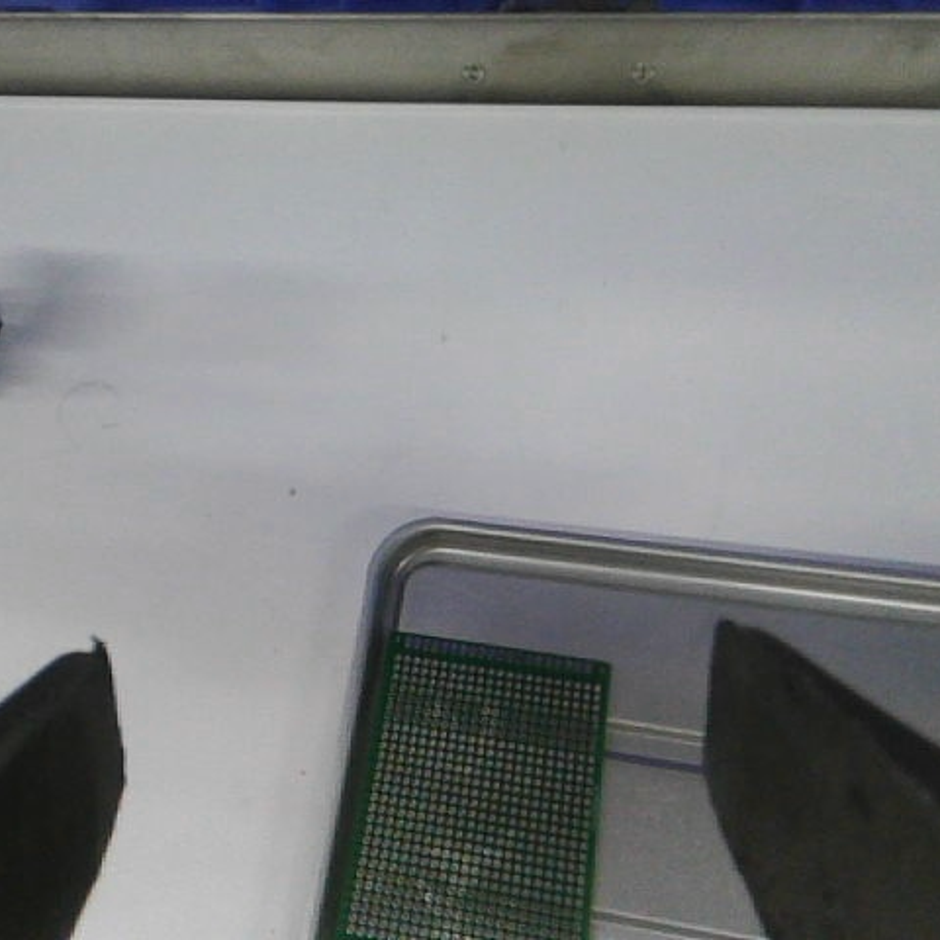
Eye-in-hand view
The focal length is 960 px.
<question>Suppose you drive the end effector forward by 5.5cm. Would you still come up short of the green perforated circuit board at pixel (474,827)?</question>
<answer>yep</answer>
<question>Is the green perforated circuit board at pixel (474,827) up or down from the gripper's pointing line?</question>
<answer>down</answer>
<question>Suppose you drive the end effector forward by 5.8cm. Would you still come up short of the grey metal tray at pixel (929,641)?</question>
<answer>yep</answer>
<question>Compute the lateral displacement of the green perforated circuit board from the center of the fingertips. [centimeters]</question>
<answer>right 2cm</answer>
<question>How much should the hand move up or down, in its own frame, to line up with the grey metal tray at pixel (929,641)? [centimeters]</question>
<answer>down 6cm</answer>
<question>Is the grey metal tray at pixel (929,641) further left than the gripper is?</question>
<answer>nope</answer>
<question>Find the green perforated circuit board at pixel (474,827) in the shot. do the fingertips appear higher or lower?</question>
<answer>higher</answer>
